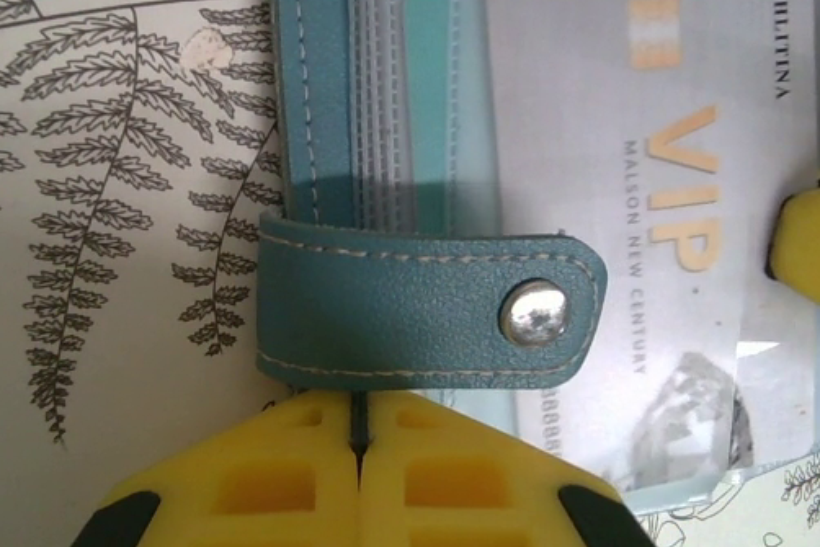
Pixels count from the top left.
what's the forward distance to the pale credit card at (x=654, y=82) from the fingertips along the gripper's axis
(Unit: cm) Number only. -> 2.4
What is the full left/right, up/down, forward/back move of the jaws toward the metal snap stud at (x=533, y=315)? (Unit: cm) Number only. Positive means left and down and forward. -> (-2.2, -2.1, -0.3)
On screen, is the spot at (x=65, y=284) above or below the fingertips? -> above
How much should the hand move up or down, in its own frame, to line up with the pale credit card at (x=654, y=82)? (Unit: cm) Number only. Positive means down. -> -4.4
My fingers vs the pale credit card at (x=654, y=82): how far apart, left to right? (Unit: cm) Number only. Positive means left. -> -4.5
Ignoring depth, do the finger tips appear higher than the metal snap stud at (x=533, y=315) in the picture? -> no
